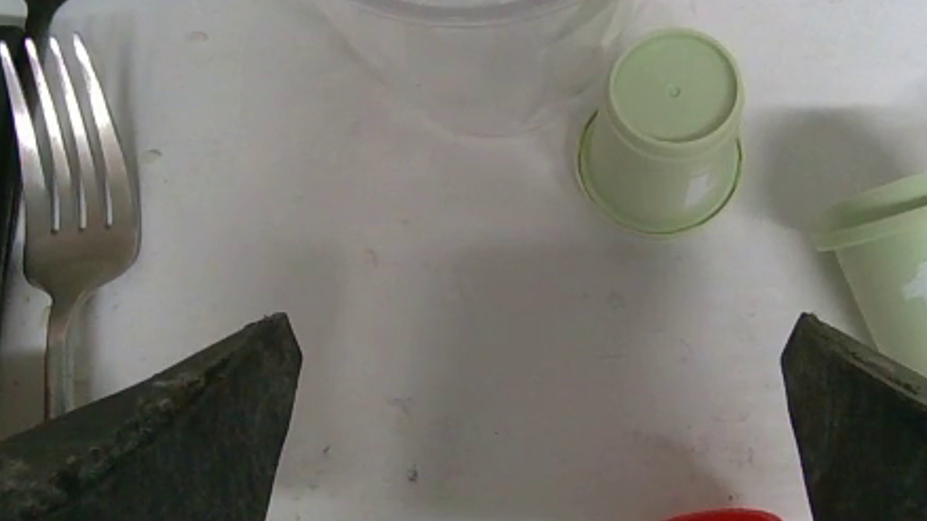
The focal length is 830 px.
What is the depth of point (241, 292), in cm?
18.5
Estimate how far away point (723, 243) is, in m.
0.18
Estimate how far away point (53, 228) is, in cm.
18.6
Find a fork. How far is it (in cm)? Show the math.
Position in the image: (81, 220)
Endpoints: (25, 230), (138, 217)
Size in the image = sqrt((138 - 25)^2 + (230 - 217)^2) = 114 px
True size: about 2.5 cm
Depth = focal length * true size / size in the image = 830 * 2.5 / 114 = 18.2 cm
